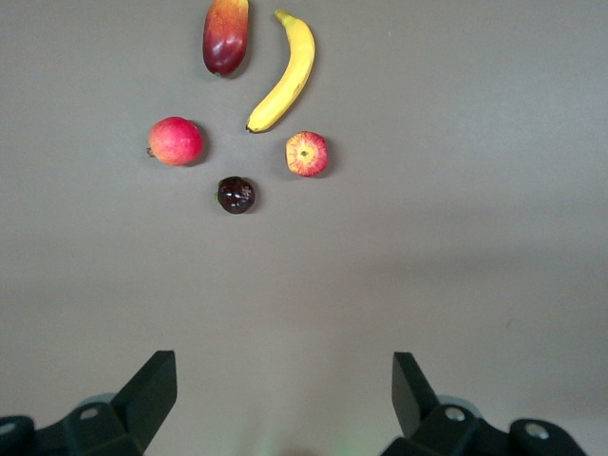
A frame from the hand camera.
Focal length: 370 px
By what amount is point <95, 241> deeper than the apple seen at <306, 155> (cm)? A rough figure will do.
10 cm
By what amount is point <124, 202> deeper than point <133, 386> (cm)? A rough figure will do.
52 cm
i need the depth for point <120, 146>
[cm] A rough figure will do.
63 cm
